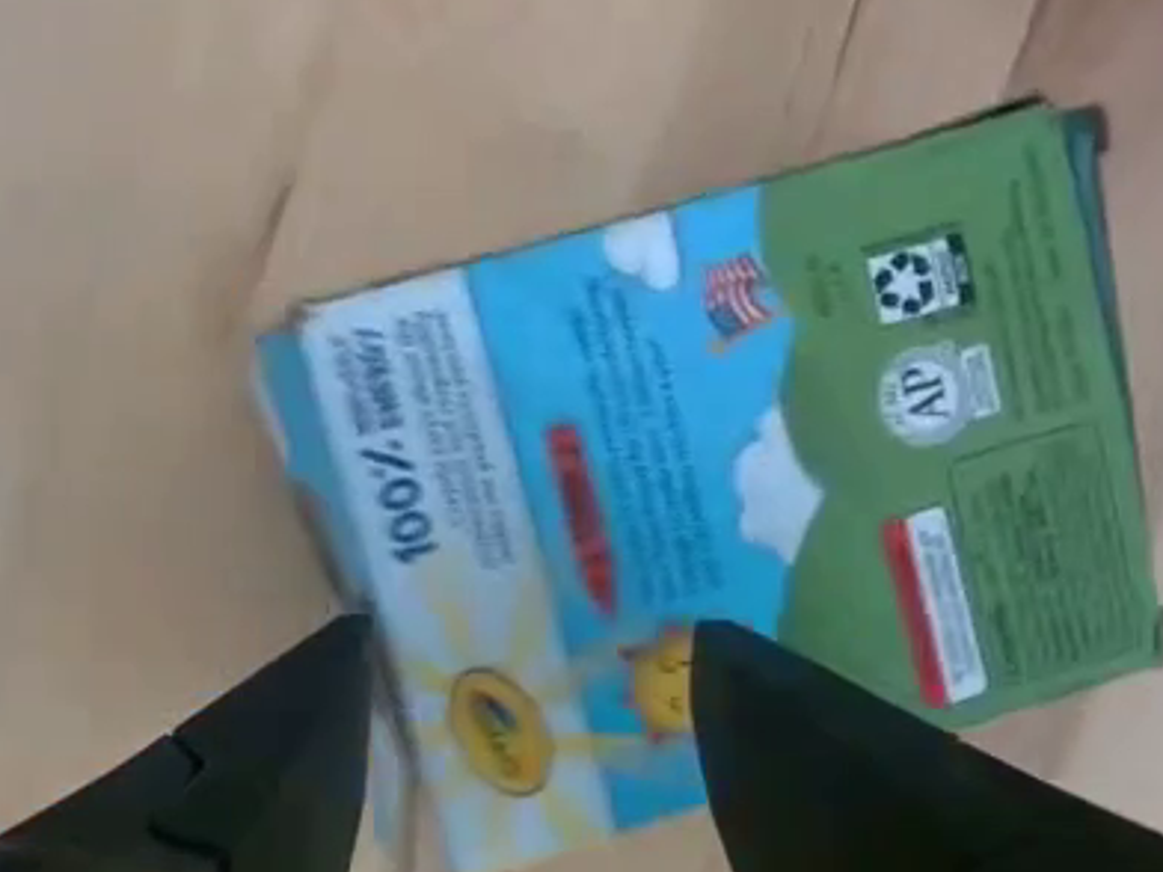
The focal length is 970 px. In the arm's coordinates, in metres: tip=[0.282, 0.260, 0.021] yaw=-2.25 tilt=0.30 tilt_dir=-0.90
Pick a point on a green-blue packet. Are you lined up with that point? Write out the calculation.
Green-blue packet: at (766, 455)
Spot straight below the gripper: (541, 643)
Gap right in the picture ≈ 0.028 m
Gap up in the picture ≈ 0.023 m
Picture right, in the arm's axes = (cos(yaw), sin(yaw)) = (cos(-2.25), sin(-2.25)) = (-0.628, -0.778)
Picture up, in the arm's axes = (-sin(yaw), cos(yaw)) = (0.778, -0.628)
Move = gap right × picture right + gap up × picture up = 0.028 × (-0.628, -0.778) + 0.023 × (0.778, -0.628) = (0.000, -0.036) m
Target = tip + move = (0.282, 0.260) + (0.000, -0.036) = (0.282, 0.224) m
Distance to move = √(0.000² + (-0.036)²) = 0.036 m
Lined up (within 0.02 m)? 0.036 ≥ 0.02, so no
